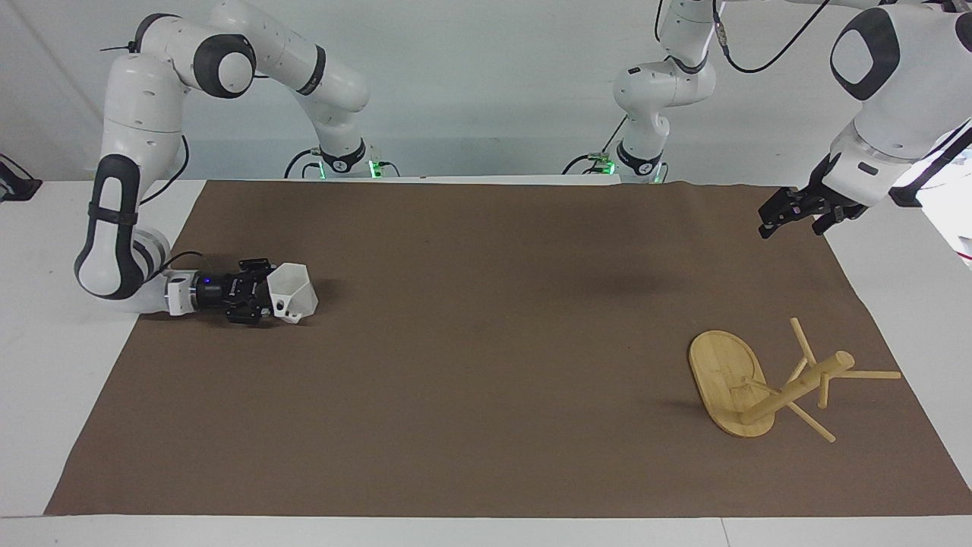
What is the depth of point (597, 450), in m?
0.850
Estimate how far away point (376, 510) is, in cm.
78.2
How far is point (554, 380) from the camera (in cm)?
92.5
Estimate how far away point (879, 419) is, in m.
0.898
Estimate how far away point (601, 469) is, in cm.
82.9
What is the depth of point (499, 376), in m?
0.928
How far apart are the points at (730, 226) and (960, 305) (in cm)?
51.5
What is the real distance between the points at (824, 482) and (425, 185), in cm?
105.2
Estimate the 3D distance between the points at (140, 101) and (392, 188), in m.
0.572
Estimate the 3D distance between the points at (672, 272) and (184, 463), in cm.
105.0
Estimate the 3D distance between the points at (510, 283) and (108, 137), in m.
0.775
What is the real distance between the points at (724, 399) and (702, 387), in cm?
4.2
